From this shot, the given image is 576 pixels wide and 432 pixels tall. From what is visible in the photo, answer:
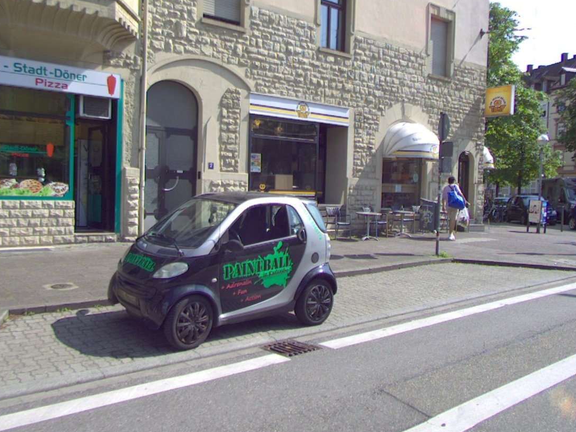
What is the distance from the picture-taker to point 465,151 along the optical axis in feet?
64.3

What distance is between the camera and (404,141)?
16.2m

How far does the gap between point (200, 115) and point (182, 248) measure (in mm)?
7611

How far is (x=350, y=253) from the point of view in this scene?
11.3 meters

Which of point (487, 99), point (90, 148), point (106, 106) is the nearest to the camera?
point (106, 106)

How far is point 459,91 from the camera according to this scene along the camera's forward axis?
1883cm

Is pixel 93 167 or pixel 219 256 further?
pixel 93 167

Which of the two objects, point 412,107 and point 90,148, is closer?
point 90,148

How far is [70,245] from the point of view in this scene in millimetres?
10103

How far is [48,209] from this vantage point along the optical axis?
1004cm

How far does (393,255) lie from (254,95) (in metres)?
5.18

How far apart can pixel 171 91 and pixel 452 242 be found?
8.49m

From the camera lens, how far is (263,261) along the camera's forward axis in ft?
19.0

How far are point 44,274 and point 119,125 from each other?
14.3 feet

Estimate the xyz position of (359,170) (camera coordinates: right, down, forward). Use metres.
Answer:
(2.10, -1.30, 15.81)

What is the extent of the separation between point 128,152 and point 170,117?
1461mm

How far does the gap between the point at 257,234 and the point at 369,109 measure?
396 inches

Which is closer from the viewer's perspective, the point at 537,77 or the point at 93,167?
the point at 93,167

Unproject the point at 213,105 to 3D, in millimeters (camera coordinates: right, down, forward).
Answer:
(-1818, -2585, 12470)

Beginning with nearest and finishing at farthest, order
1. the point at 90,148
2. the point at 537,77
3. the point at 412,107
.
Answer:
the point at 90,148, the point at 412,107, the point at 537,77

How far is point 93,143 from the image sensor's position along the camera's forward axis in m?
12.1

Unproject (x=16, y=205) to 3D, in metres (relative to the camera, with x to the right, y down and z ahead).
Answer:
(-5.21, -0.19, 9.66)

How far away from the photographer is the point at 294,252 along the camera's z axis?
238 inches
